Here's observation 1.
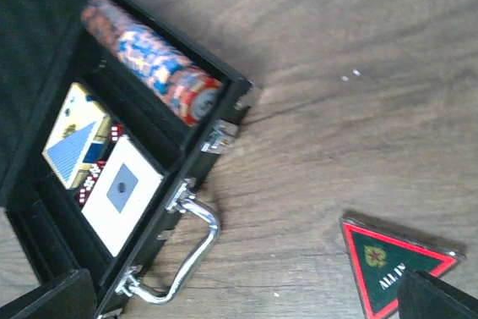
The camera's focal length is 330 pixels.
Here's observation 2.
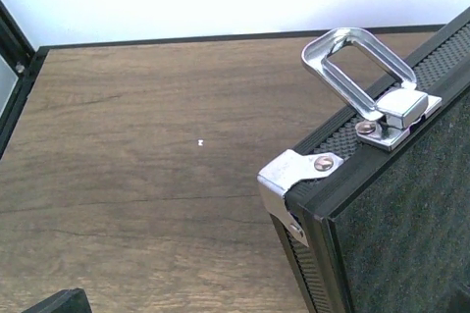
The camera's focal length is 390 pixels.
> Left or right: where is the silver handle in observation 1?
left
